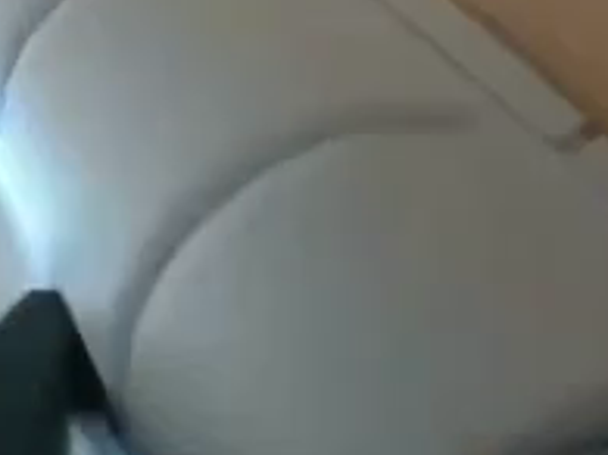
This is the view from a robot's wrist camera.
Please determine how far apart the spot @ (282, 210) and the spot at pixel (241, 344) are. Answer in cm. Number only. 1.1
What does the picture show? A blurry close view of a pale grey surface with a curved shadowy line, a dark object at the lower left and a tan area at the upper right.
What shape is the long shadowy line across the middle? A curved arc
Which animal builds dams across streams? The beaver
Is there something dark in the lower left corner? Yes, there is a dark object in the lower left corner.
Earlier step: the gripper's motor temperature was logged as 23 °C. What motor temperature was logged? 23 °C
What is the distance between the camera and the spot @ (282, 210)? Answer in cm. Number only. 7.8
